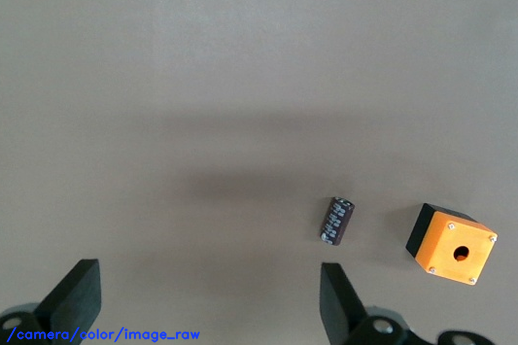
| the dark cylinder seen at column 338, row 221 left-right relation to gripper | right |
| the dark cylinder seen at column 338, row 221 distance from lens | 52 cm |
